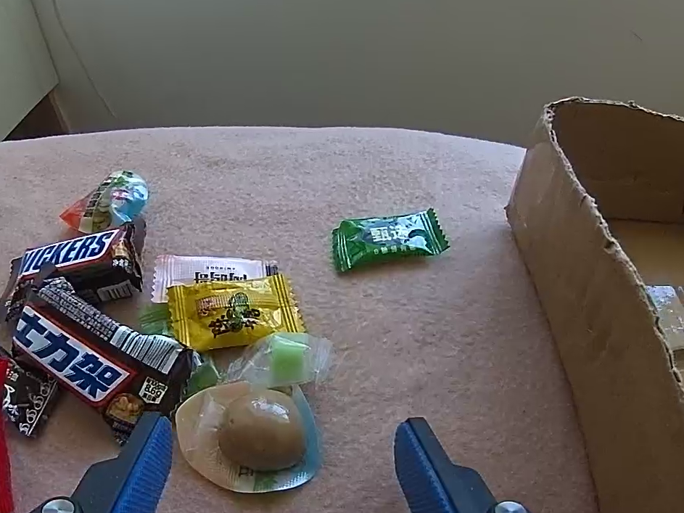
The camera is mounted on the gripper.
- Give me the longest visible dimension of the yellow candy at pixel (217, 314). (in centimeters) Leave out the unit.
= 4.6
- 1cm: is the yellow candy at pixel (217, 314) wider than that?
= Yes.
- How far off is the yellow candy at pixel (217, 314) from whoever took this picture, in centimeters? Leave out the unit.
= 15.5
